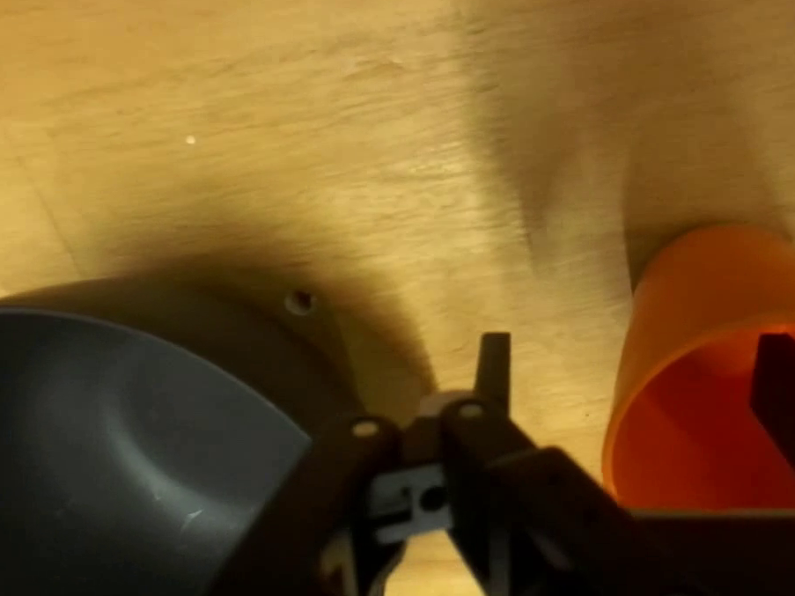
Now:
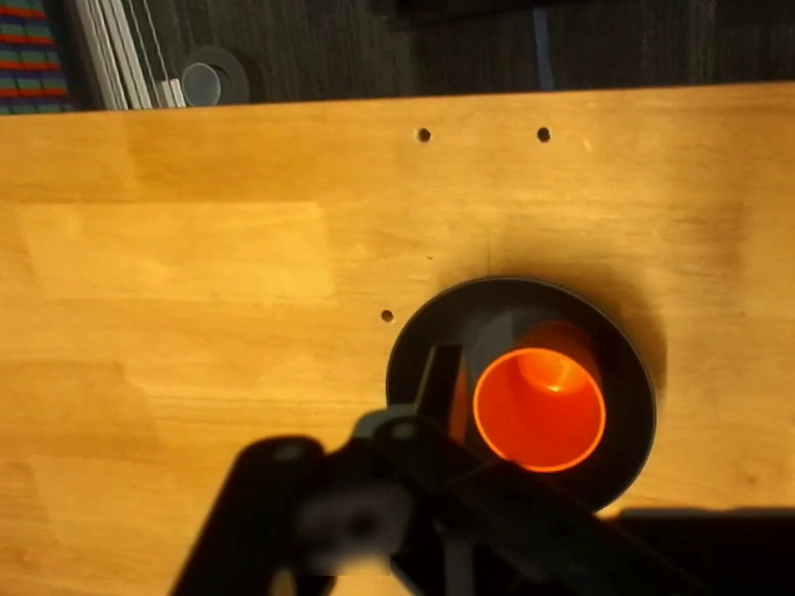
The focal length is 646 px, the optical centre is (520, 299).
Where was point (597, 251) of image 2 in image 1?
[225, 172]
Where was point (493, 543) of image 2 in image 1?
on the gripper
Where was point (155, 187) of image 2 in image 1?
out of view
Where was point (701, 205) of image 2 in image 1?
[374, 41]
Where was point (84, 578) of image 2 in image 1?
out of view
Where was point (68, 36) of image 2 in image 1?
out of view
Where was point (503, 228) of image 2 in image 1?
[49, 161]
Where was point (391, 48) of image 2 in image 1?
out of view
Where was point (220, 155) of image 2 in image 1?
out of view
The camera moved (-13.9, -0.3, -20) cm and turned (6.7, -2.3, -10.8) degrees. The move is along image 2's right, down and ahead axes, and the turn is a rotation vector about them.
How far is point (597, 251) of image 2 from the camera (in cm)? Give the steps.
In image 1: (225, 172)
Lens distortion: small
With the camera's turn undone = (225, 172) rotated by (-6.7, 2.3, 10.8) degrees = (282, 202)
Disparity in x = 282 − 597 = -315 px
Pixels from centre = 282 − 520 = -238 px
Depth = (focal length × move right − pixels from centre × move ahead) ÷ disparity = (646 × (-13.9) − (-238) × (-20)) ÷ (-315) = (-8979.4 − 4760) ÷ (-315) = -13739.4 ÷ (-315) = 43.6 cm
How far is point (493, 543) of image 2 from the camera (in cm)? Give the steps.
In image 1: it moves with the camera, so can't triangulate
Depth ≈ 8.6 cm
